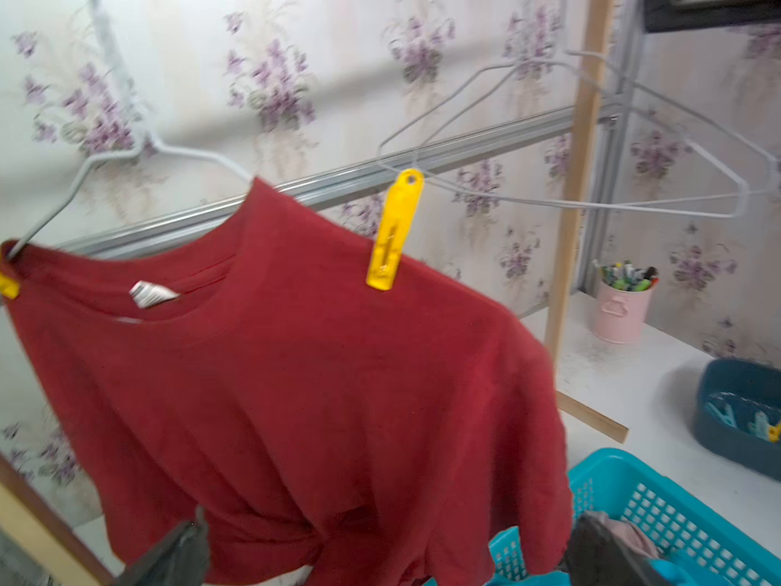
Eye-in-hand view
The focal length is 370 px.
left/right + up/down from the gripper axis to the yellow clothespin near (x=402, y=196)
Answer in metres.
Shift 0.007 metres to the right and 0.061 metres up.
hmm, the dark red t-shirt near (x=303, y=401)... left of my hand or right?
Easy: left.
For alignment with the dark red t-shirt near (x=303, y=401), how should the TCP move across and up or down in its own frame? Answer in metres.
Aligning the claw with the dark red t-shirt near (x=303, y=401) in the gripper frame takes 0.060 metres to the left and 0.078 metres down.
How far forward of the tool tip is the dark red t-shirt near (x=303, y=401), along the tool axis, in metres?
0.154 metres.
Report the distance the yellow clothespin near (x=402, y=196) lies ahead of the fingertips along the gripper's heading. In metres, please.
0.111 metres more.
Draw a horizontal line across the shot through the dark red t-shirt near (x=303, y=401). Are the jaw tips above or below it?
The jaw tips appear below the dark red t-shirt near (x=303, y=401) in the shot.
